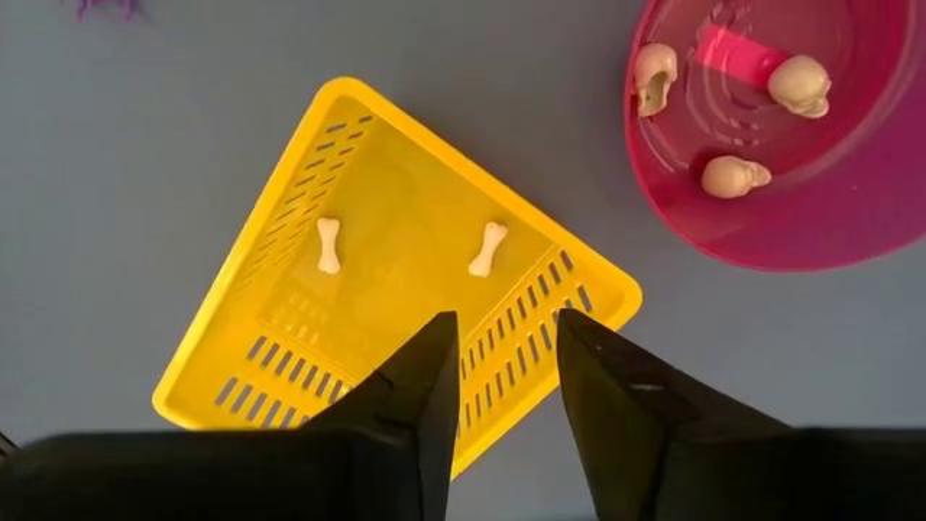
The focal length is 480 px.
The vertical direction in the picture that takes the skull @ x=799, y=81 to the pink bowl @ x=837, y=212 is down.
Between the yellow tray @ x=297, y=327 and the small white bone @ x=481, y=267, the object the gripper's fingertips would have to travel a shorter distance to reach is the small white bone.
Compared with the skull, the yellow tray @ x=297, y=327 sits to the left in the photo.
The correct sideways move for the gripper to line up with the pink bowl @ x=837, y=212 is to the right.
